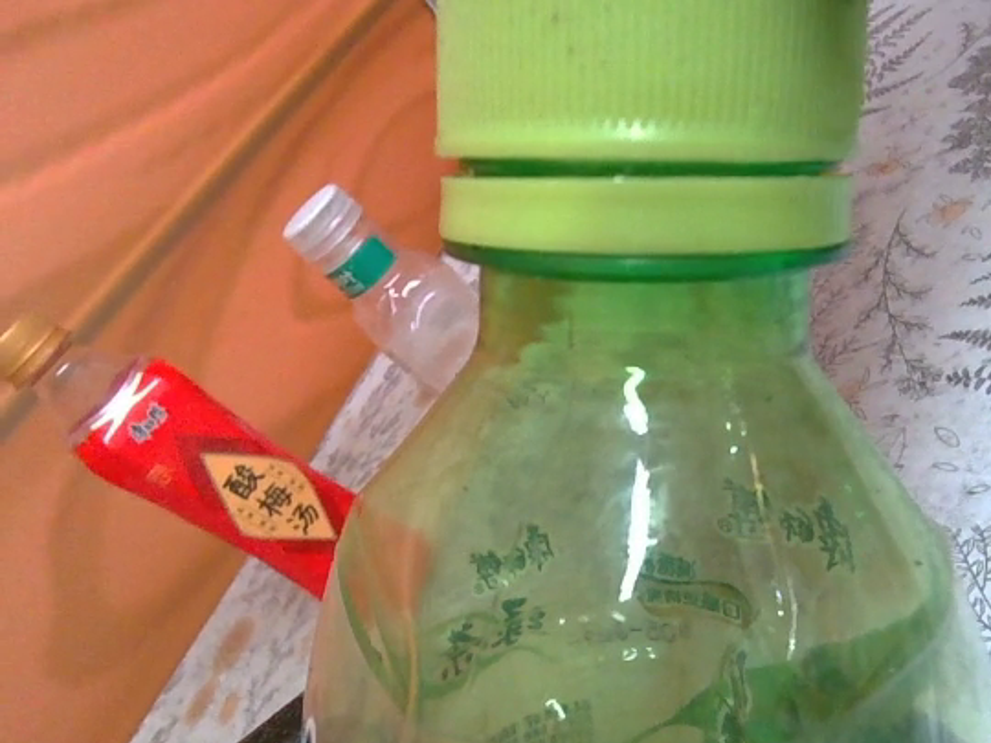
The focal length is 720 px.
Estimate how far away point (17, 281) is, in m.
0.49
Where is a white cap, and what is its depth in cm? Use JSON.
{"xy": [323, 221], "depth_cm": 36.2}
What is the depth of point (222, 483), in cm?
33.1
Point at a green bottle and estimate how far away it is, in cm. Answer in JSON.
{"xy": [650, 633], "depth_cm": 7.4}
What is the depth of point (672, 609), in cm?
7.5
